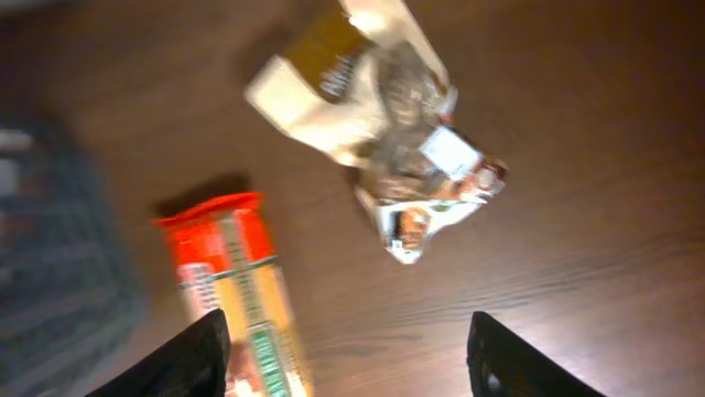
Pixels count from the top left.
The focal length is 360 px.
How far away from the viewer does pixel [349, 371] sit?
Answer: About 338mm
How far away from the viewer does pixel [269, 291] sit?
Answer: About 311mm
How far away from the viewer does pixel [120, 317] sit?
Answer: About 332mm
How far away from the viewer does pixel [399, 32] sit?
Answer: About 318mm
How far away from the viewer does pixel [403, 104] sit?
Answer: About 305mm
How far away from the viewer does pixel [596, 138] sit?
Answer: About 330mm
